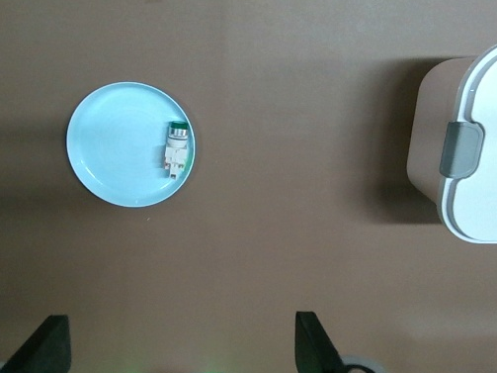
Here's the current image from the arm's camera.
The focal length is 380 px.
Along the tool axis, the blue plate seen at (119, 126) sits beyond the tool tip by 405 millimetres.
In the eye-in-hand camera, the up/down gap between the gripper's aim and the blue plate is 101 millimetres up.
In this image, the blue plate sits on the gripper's left.
